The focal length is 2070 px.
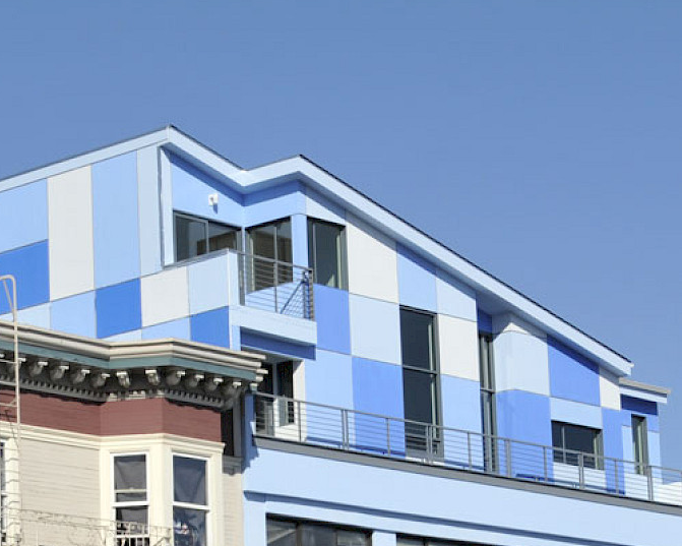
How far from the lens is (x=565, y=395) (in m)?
48.6

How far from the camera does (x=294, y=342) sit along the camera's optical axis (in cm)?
4172

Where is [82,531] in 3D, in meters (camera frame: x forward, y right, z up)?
(35.38, -4.42, -4.43)

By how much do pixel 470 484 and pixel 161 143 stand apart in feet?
30.5

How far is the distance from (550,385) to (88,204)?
39.5 feet

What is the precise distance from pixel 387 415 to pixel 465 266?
14.9ft

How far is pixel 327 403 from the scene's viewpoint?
139 ft

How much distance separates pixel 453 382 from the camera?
45.7m

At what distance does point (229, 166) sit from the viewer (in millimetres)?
43098

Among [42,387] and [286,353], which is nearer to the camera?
[42,387]

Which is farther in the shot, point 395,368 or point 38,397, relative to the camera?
point 395,368

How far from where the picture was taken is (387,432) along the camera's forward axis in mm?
41934

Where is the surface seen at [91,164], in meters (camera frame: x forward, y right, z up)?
(43.21, -5.21, 2.28)

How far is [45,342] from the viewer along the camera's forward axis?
34977mm

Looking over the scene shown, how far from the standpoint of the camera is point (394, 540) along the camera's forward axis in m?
40.4

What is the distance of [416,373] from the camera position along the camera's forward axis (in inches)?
1762

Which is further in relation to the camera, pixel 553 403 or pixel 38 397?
pixel 553 403

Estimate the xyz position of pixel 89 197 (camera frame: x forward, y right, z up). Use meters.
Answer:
(43.08, -5.24, 1.57)

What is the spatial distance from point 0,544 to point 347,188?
13070mm

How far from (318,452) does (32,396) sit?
21.0 feet

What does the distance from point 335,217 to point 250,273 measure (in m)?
2.56
